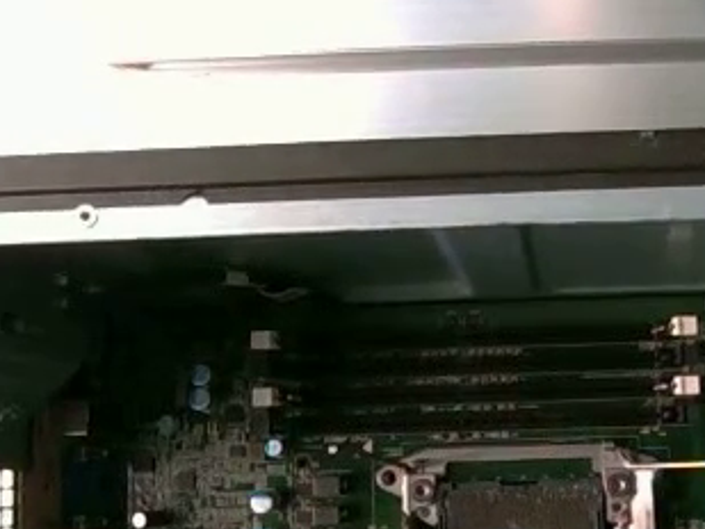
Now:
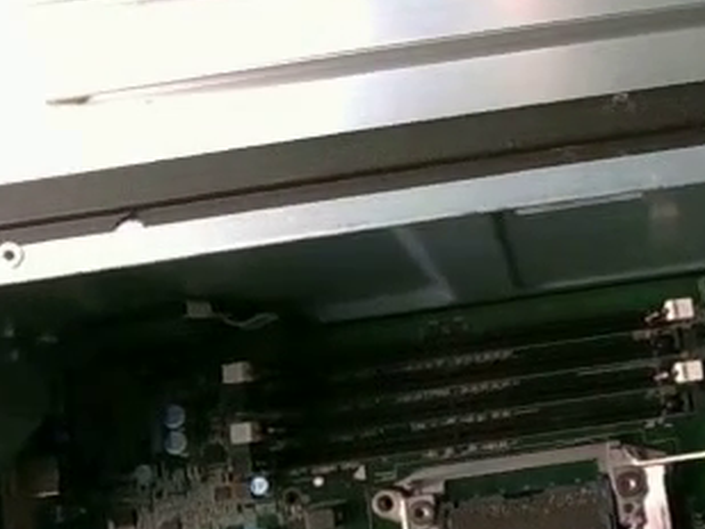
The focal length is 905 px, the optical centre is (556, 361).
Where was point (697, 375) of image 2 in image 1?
[694, 389]
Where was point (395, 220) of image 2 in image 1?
[433, 222]
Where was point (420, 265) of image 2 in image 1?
[448, 262]
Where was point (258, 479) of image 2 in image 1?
[273, 442]
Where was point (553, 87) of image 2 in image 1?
[589, 103]
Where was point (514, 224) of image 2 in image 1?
[538, 235]
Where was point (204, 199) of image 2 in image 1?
[263, 185]
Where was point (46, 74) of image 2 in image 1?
[114, 38]
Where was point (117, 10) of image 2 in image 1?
out of view
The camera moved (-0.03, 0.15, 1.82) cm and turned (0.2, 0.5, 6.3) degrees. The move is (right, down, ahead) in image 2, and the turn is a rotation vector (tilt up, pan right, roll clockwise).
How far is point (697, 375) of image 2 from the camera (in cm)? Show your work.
Same point in image 1: (694, 389)
Lens distortion: small
With the camera's turn undone = (694, 389) rotated by (-0.2, -0.5, -6.3) degrees = (688, 377)
Parallax in x = 688 − 697 = -9 px, too small to triangulate
Depth by eye ≈ 29.4 cm
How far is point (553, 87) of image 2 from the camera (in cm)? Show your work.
Same point in image 1: (589, 103)
Lens distortion: small
With the camera's turn undone = (589, 103) rotated by (-0.2, -0.5, -6.3) degrees = (553, 105)
Parallax in y = 105 − 87 = 18 px
Pixels from centre = 105 − 361 = -256 px
Depth = (focal length × move down − pixels from centre × move ahead) / parallax = (905 × 0.15 − (-256) × 1.82) / 18 = (135.75 − (-465.92)) / 18 = 601.67 / 18 = 33.4 cm
